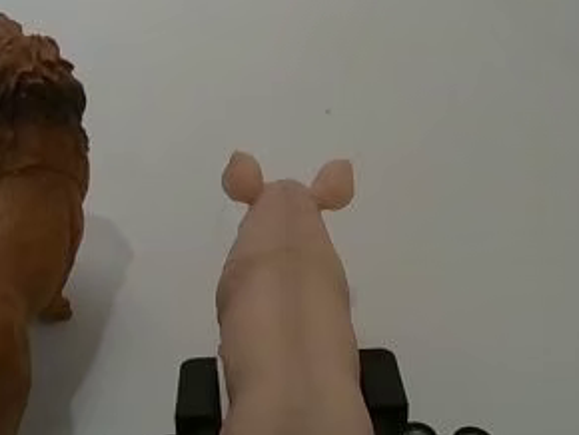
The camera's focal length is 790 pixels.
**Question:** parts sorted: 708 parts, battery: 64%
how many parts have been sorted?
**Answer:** 708 parts

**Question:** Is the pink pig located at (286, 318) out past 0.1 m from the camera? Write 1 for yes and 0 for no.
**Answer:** 1

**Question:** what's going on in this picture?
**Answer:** a pink toy animal with rounded ears is seen from behind between two black gripper jaws, with part of a brown toy animal off to the left on a pale surface.

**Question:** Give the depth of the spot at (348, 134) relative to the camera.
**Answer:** The camera depth at the spot at (348, 134) is 0.265 m.

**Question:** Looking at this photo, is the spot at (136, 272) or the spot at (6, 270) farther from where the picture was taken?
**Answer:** Of the spot at (136, 272) and the spot at (6, 270), the more distant from the viewpoint is the spot at (136, 272).

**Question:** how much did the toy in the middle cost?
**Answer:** can't tell from a photo

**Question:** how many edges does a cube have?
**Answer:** a cube has 12 edges.

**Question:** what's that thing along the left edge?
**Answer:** it looks like a brown toy lion, only partly in view.

